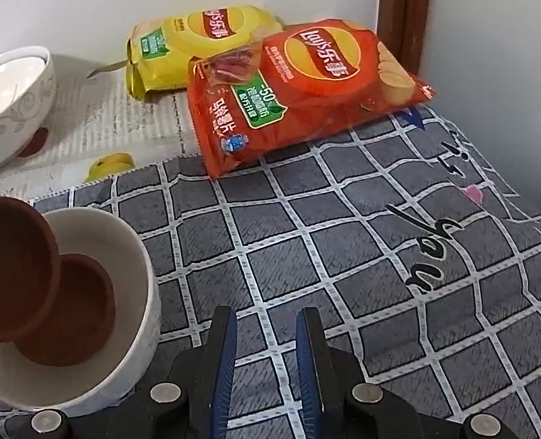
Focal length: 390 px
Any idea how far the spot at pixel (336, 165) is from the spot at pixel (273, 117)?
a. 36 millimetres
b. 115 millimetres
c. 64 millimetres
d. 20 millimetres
c
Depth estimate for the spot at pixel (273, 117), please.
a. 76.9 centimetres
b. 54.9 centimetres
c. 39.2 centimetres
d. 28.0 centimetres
d
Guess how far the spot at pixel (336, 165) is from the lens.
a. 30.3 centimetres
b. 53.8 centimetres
a
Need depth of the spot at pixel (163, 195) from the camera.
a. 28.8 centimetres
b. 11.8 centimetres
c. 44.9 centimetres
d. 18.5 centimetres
a
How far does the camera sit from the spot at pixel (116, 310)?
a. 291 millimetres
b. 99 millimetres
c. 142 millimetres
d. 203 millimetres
d
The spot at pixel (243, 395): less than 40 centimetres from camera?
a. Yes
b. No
a
